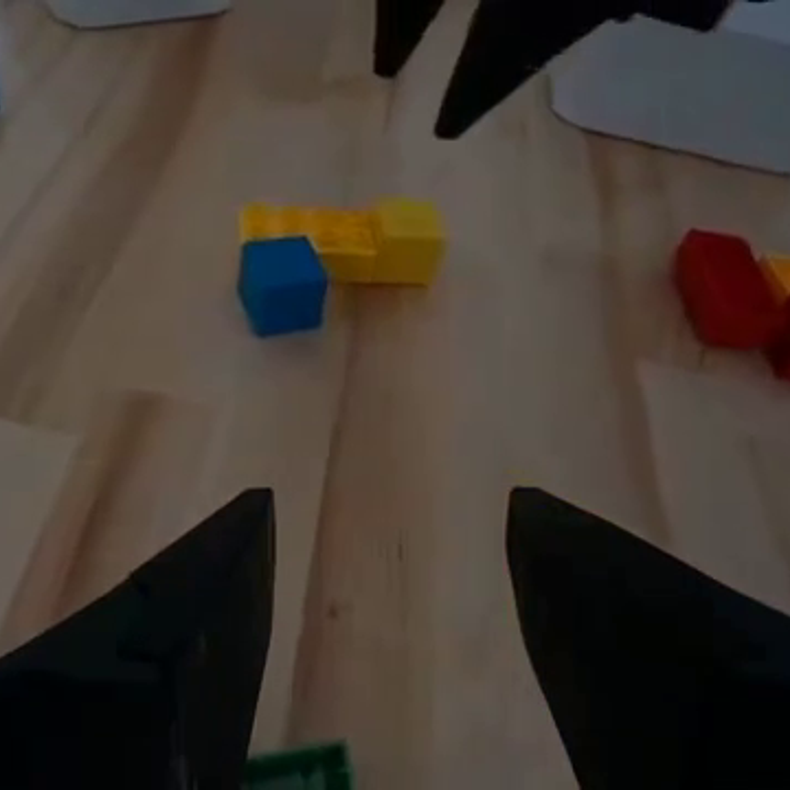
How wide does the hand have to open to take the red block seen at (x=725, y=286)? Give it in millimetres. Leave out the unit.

40

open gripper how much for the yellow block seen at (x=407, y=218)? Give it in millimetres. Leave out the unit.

31

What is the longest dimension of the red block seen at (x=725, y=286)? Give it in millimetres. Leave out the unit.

70

